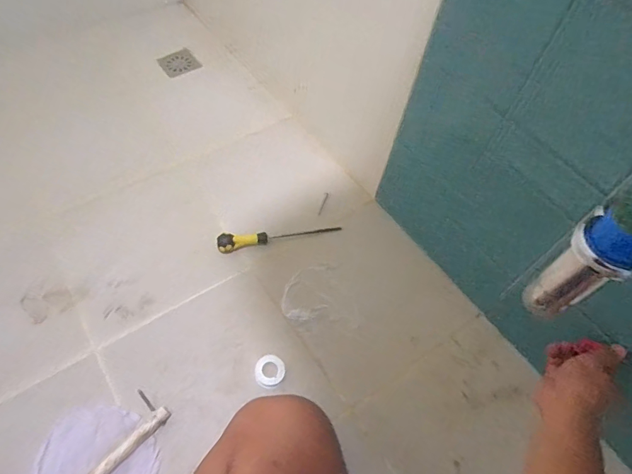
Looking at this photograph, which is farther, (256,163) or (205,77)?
(205,77)

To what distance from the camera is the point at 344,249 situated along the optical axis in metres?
0.87

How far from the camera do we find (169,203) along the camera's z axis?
0.98m

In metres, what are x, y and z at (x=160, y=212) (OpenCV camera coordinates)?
(-0.370, -0.057, 0.990)

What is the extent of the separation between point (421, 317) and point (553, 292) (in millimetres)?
477

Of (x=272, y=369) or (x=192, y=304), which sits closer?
(x=272, y=369)

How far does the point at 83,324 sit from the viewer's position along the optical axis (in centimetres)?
73.3

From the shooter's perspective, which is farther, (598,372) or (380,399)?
(380,399)

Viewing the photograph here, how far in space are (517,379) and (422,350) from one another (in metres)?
0.15

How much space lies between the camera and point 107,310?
0.75 meters

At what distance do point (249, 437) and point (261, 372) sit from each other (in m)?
0.18

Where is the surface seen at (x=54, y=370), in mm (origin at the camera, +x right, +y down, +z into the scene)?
(-443, 227, 690)

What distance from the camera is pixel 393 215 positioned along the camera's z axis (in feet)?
2.97

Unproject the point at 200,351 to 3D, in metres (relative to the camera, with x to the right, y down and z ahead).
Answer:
(-0.195, 0.192, 0.707)

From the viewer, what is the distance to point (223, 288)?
79.5 centimetres

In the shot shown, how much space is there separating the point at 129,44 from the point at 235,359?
86.3 centimetres

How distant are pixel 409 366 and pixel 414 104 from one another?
0.43 metres

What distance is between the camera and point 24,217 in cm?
78.7

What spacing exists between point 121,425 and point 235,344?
0.697ft

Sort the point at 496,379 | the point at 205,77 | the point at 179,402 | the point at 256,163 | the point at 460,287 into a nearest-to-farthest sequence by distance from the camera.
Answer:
the point at 179,402 < the point at 496,379 < the point at 460,287 < the point at 256,163 < the point at 205,77

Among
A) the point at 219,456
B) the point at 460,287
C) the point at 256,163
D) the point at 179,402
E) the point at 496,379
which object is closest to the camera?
the point at 219,456

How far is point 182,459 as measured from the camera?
62.8 cm

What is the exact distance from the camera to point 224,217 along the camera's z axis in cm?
94.3
